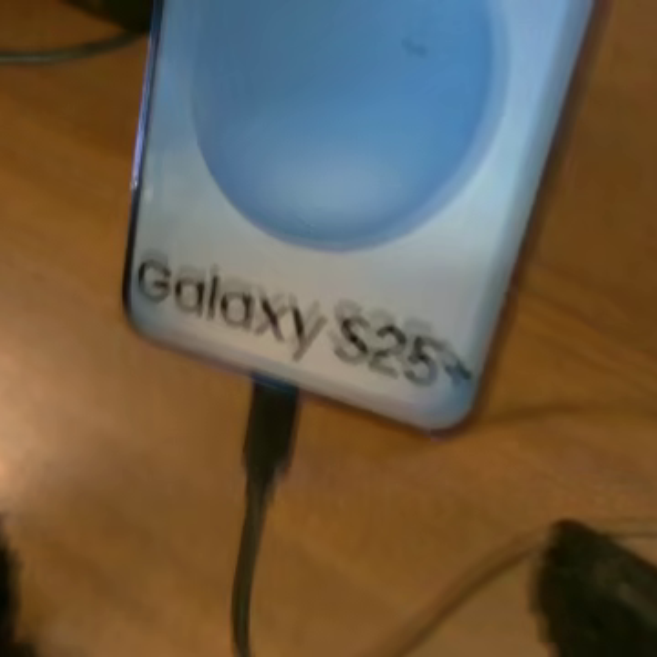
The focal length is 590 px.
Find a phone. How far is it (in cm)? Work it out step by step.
Position in the image: (347, 125)
Endpoints: (144, 104), (528, 220)
Span in the image = sqrt((528 - 144)^2 + (220 - 104)^2) = 401 px
Actual span: about 7.3 cm
Distance from the camera = focal length * actual span / span in the image = 590 * 7.3 / 401 = 10.7 cm
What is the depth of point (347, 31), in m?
0.101
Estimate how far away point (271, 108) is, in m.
0.105
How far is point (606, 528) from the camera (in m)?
0.317
